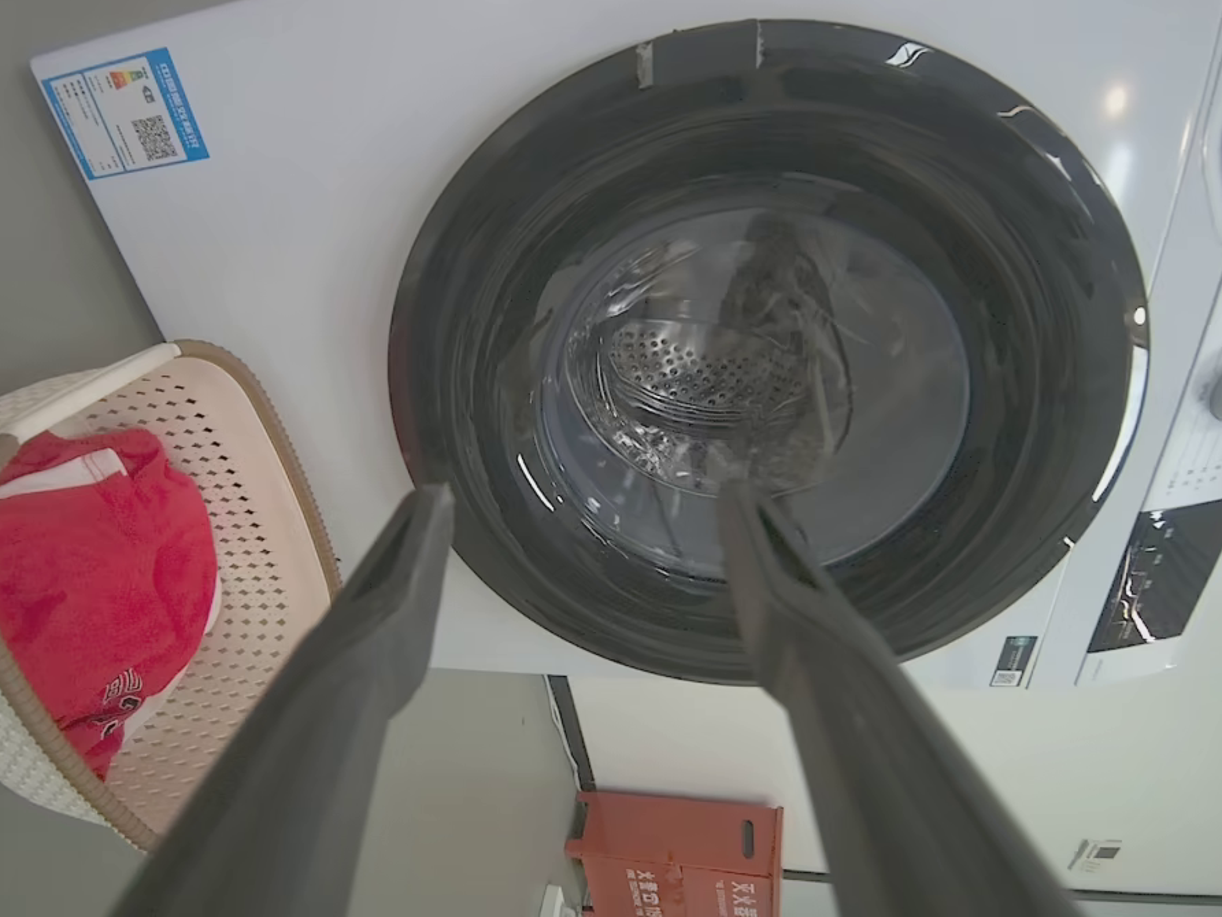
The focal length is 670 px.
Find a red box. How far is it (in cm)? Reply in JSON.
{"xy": [678, 853], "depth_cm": 128.7}
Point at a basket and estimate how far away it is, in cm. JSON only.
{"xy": [185, 394], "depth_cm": 44.4}
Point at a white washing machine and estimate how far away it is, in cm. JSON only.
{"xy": [854, 174], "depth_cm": 37.8}
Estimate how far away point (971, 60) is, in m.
0.339
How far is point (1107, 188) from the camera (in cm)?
35.0
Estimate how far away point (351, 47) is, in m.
0.391
